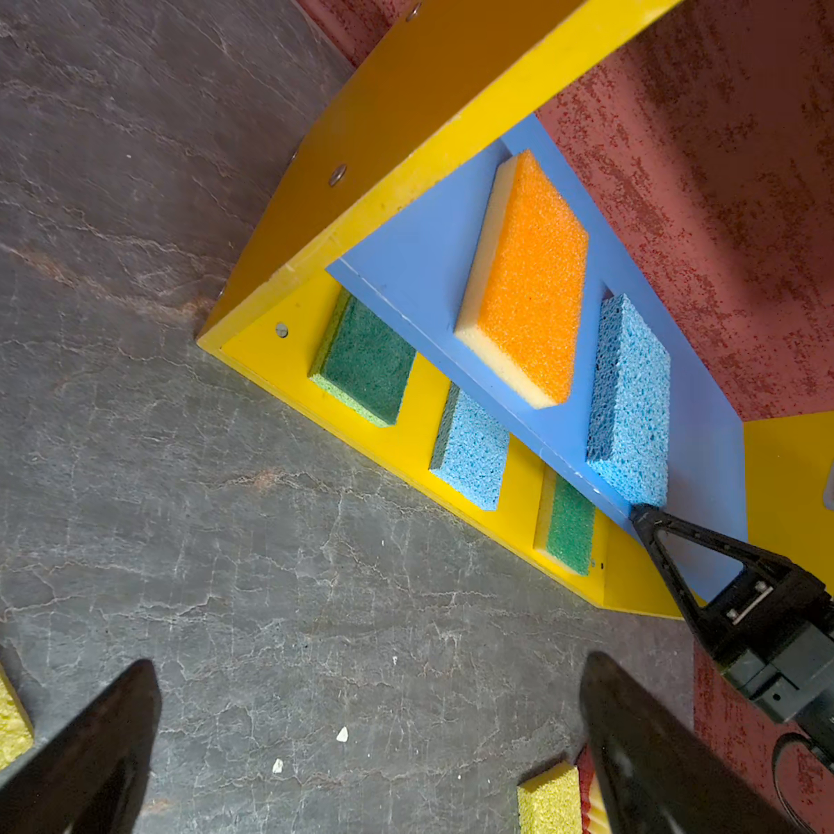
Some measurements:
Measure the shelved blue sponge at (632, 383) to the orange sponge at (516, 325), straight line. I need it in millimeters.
Close to 132 mm.
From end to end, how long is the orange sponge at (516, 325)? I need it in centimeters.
Around 12.1 cm, longest side.
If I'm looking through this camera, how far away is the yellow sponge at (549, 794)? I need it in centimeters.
Roughly 41.4 cm.
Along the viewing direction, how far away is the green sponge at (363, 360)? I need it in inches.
Maybe 13.3 in.
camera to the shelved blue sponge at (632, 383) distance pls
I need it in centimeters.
30.9 cm from the camera.
